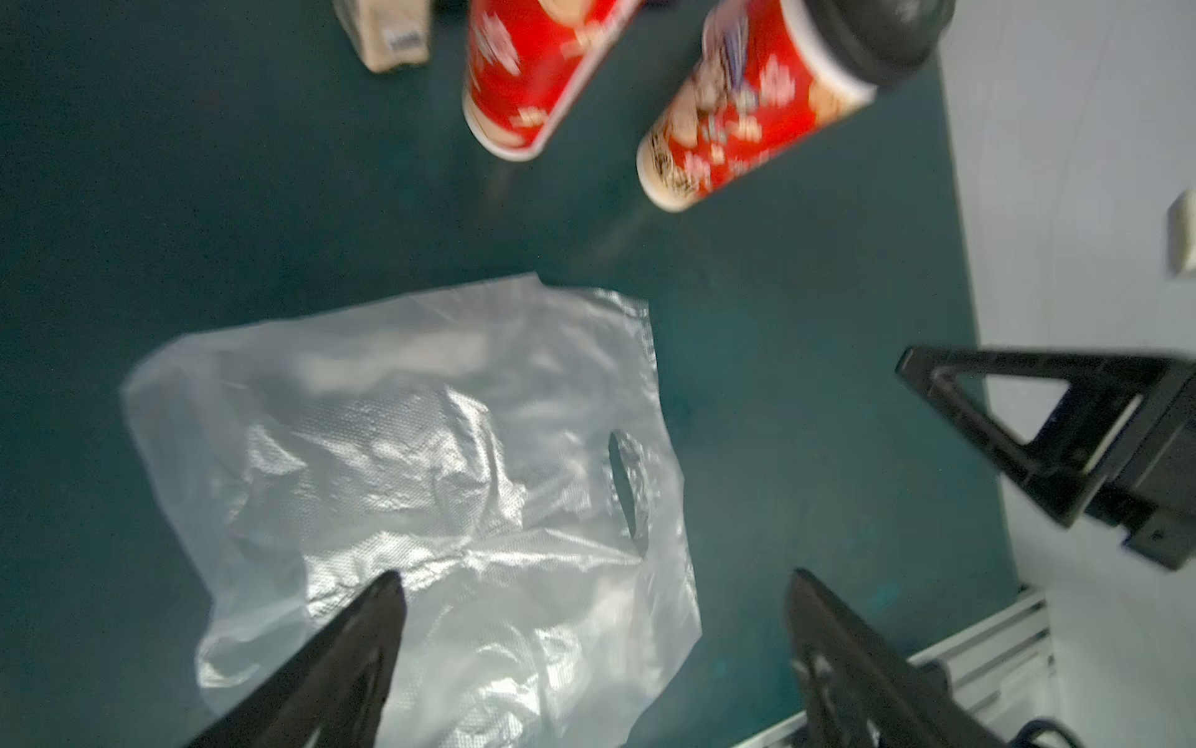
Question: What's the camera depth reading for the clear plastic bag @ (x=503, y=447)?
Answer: 26.9cm

